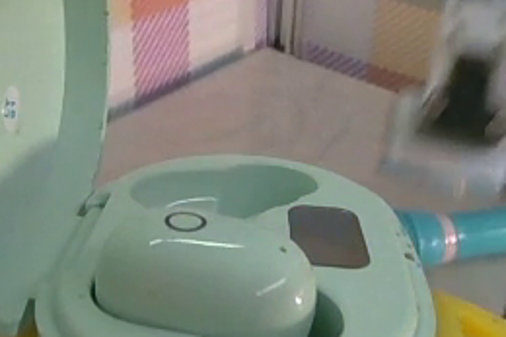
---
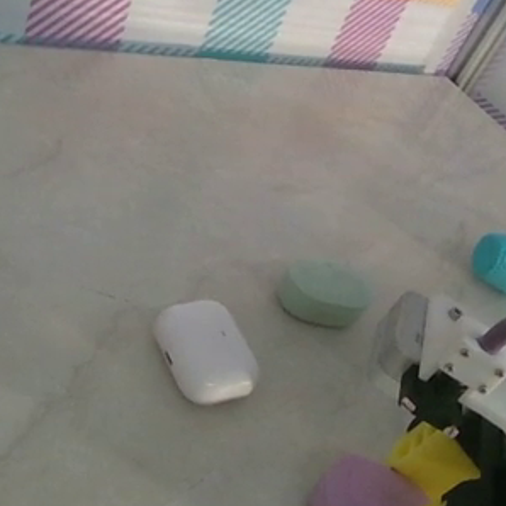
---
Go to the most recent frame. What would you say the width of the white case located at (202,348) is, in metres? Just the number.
0.042
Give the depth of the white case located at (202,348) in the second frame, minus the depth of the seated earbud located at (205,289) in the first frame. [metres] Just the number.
0.276
